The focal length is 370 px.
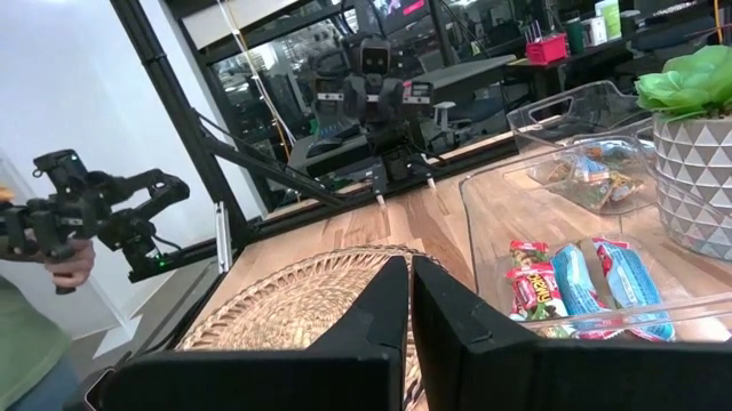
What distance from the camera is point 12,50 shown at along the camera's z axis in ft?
8.18

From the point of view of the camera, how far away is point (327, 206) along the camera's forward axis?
0.80 m

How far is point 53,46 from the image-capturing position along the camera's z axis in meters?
2.72

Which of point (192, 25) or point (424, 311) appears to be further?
point (192, 25)

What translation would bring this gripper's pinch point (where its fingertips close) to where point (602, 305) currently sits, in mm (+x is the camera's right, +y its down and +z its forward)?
(175, 63, 190)

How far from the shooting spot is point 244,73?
3506mm

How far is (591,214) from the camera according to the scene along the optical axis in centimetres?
45.6

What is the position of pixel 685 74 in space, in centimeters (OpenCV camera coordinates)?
(26.6, -11.3, 31.4)

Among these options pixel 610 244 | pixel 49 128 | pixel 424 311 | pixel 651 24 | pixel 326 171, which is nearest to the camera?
pixel 424 311

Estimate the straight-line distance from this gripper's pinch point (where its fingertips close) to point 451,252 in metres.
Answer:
0.39

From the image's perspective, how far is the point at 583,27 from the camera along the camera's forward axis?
6.955 feet

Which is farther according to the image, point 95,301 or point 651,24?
point 95,301

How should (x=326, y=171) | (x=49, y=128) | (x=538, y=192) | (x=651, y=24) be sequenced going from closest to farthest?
(x=538, y=192)
(x=326, y=171)
(x=651, y=24)
(x=49, y=128)

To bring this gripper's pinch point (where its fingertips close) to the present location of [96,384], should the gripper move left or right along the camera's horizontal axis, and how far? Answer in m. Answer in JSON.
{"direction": "left", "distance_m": 0.308}

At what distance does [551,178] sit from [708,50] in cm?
26.5

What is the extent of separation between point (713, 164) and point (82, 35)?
3.95m

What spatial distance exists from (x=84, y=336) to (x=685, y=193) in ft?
11.61

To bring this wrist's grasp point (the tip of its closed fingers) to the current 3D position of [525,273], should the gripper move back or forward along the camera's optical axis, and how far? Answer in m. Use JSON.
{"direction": "forward", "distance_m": 0.221}

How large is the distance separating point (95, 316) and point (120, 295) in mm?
214

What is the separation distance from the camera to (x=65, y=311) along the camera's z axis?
2.64 m

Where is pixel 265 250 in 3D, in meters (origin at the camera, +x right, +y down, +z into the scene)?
(-0.218, 0.089, 0.739)

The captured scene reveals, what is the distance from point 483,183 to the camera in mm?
675

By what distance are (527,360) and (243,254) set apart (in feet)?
2.58

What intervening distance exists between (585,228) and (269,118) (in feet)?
11.71

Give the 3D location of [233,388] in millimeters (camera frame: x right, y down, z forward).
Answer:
(-13, 17, 35)

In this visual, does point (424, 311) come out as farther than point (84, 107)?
No

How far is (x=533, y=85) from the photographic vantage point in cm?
242.0
